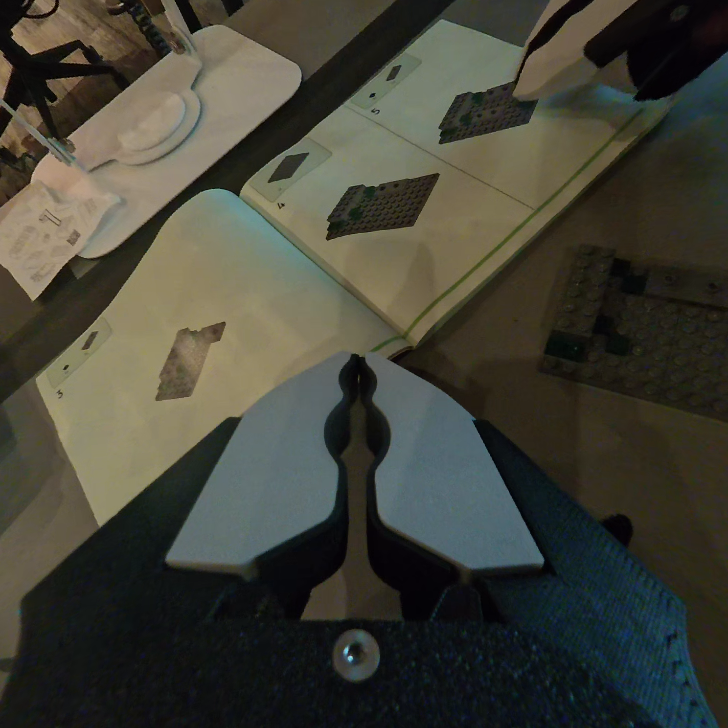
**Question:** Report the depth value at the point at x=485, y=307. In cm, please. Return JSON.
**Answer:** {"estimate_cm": 20.7}

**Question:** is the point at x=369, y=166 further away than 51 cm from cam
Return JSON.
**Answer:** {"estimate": false}

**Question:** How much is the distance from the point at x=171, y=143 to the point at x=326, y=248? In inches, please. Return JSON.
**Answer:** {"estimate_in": 7.3}

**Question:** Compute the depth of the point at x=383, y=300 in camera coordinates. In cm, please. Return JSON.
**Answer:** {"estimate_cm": 21.7}

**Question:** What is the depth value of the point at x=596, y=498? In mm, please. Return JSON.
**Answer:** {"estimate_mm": 160}

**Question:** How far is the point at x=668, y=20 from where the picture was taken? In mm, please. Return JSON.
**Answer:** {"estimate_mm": 161}

